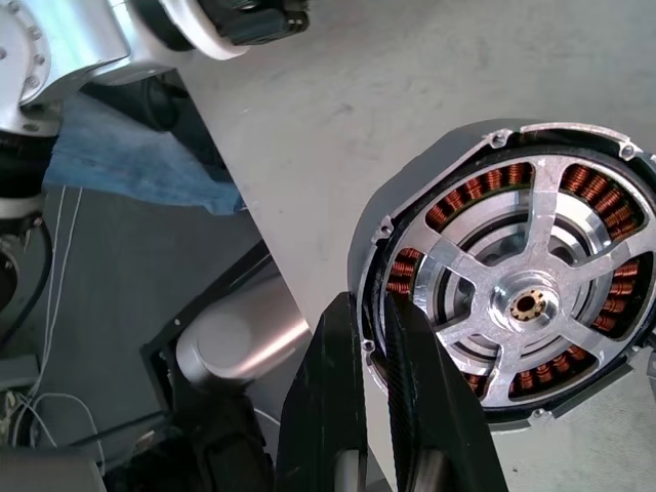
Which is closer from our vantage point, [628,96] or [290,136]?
[628,96]

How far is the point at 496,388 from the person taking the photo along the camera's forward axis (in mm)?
100

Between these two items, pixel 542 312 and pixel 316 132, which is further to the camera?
pixel 316 132

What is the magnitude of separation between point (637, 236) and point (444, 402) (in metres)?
0.063

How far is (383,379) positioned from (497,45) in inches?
6.80

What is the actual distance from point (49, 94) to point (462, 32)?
0.683ft

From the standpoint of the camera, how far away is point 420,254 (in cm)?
9.5

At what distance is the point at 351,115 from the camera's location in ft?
0.758

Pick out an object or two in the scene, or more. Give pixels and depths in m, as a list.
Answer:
- motor housing [415, 170]: 0.101 m
- spoked rotor [554, 220]: 0.092 m

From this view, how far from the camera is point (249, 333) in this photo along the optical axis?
0.397 metres

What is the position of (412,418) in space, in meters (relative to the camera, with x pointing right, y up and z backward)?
(0.014, -0.028, -0.065)

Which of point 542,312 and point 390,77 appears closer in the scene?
point 542,312

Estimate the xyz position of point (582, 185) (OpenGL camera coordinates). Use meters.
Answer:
(0.058, 0.014, -0.090)

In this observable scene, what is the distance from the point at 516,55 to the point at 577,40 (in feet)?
0.081

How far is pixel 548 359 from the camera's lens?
0.101 meters

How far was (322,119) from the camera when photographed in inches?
9.47

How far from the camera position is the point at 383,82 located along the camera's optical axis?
0.222 metres

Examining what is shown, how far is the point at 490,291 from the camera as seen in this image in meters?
0.093
